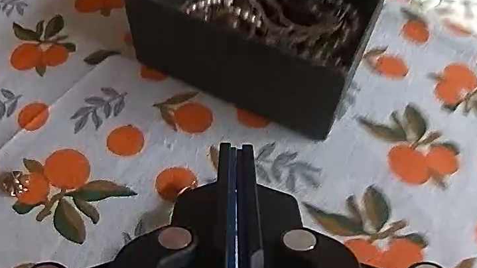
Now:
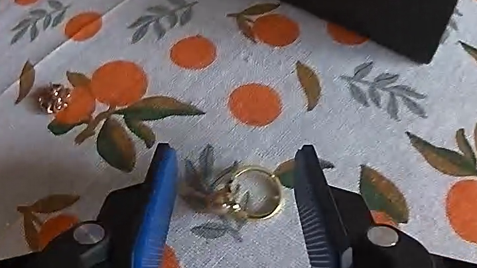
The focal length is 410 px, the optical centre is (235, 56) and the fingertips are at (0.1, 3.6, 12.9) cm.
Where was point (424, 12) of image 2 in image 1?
[316, 102]
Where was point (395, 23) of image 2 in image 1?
[293, 109]
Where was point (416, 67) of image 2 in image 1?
[313, 144]
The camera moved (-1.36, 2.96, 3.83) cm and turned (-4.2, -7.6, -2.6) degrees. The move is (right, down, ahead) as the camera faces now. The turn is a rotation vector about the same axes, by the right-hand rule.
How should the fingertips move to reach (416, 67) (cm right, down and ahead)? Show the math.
Same point in image 1: (313, 144)
Lens distortion: large, but it has little effect on this depth
Without the rotation = (313, 144) rotated by (4.2, 7.6, 2.6) degrees = (366, 120)
Parallax in y = 120 - 67 = 53 px
Pixels from centre = 120 - 56 = 64 px
Depth = (focal length · move down - pixels from centre · move ahead) / parallax = (410 · 2.96 - 64 · 3.83) / 53 = (1213.6 - 245.12) / 53 = 968.48 / 53 = 18.3 cm
Right of the camera ≈ 8.6 cm
Down from the camera ≈ 0.5 cm
Offset = (right, down, depth) - fingertips = (8.6, 0.5, 18.3) - (0.1, 3.6, 12.9) = (8.5, -3.1, 5.4) cm
Between the fingers? no
